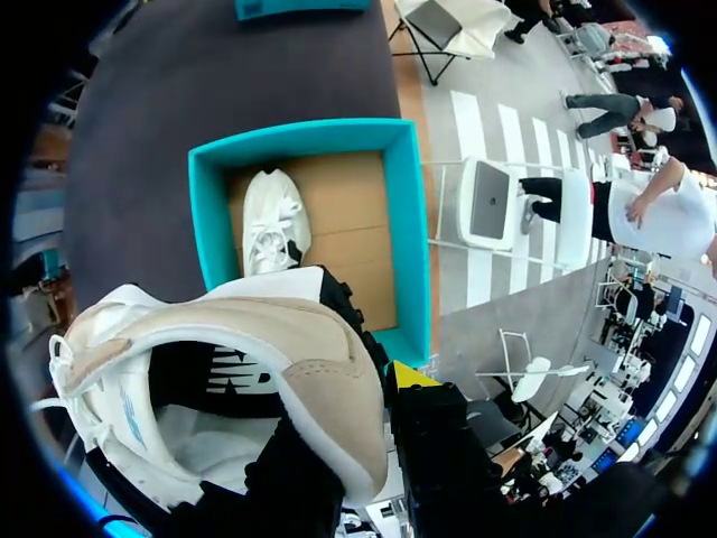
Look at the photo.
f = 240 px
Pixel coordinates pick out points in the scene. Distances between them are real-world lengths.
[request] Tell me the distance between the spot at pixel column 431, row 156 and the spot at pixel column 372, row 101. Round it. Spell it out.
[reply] ninety-six centimetres
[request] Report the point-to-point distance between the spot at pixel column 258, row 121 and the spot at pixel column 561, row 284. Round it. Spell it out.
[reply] two hundred sixty-eight centimetres
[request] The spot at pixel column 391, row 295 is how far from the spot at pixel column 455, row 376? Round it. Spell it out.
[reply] one hundred fifty-seven centimetres
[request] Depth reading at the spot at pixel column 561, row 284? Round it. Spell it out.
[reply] one hundred eighty-eight centimetres
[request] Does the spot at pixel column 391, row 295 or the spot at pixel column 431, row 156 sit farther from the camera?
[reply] the spot at pixel column 431, row 156
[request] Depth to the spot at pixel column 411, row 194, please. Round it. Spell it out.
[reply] thirty-one centimetres
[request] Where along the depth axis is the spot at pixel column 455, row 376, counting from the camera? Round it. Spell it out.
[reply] one hundred seventy centimetres
